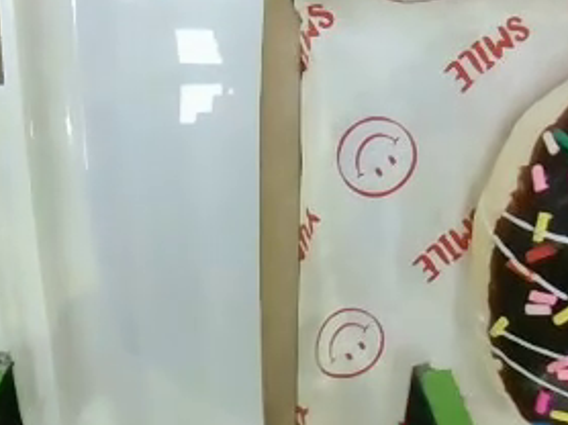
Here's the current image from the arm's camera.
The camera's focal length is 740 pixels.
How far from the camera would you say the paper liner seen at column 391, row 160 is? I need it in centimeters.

Approximately 16 centimeters.

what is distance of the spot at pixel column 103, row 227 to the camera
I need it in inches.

6 inches.

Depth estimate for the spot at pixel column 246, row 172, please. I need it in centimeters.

Close to 16 centimeters.

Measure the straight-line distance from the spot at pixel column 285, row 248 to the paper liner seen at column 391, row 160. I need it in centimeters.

Looks like 3 centimeters.

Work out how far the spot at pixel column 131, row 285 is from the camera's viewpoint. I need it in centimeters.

Roughly 17 centimeters from the viewpoint.

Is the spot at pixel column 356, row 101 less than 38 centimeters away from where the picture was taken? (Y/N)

Y

